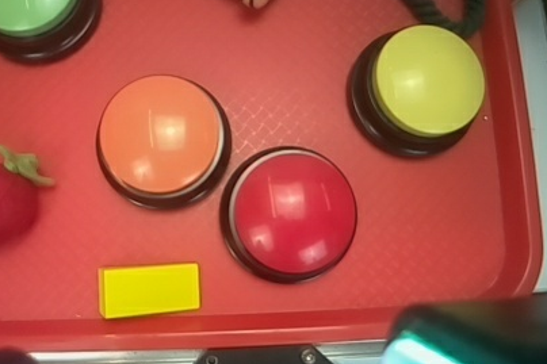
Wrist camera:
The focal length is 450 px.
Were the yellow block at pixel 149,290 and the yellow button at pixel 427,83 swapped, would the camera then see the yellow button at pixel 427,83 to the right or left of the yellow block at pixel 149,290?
left

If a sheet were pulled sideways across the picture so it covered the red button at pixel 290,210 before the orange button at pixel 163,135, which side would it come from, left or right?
right

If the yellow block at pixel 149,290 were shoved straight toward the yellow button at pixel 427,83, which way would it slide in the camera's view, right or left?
right

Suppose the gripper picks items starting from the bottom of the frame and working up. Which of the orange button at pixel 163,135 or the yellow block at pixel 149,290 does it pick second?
the orange button

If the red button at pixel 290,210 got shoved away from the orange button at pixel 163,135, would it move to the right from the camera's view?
yes

